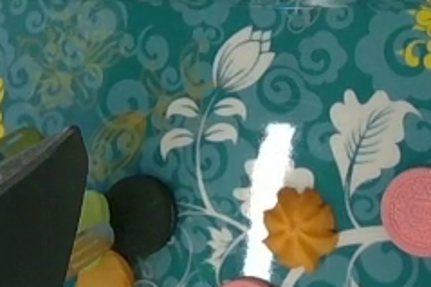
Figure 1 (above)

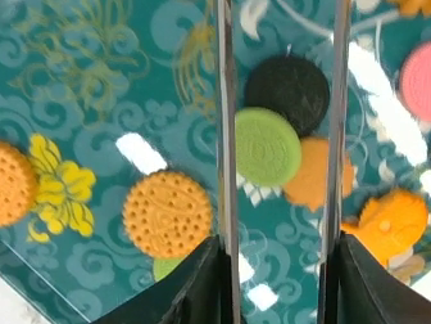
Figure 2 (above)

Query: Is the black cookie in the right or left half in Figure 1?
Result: Left.
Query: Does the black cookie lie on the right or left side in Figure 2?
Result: Right.
